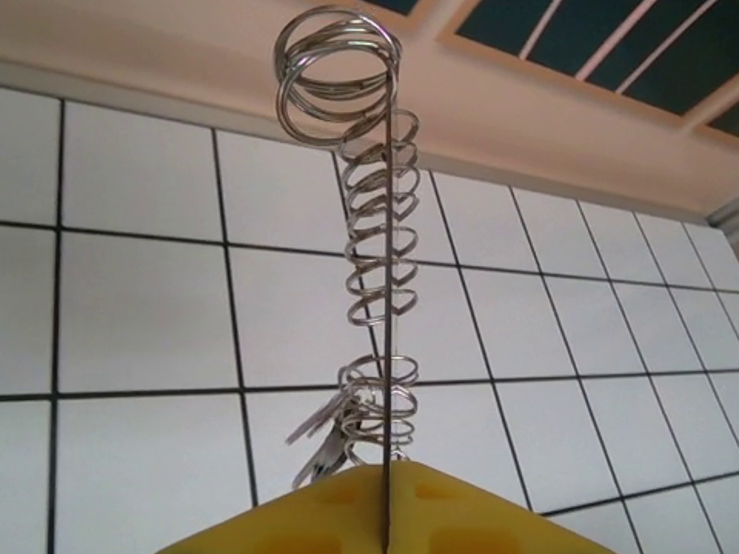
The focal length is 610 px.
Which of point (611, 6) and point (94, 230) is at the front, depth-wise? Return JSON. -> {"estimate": "point (94, 230)"}
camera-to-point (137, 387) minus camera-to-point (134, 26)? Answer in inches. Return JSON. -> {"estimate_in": -2.7}
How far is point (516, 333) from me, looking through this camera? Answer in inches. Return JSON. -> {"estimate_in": 19.9}
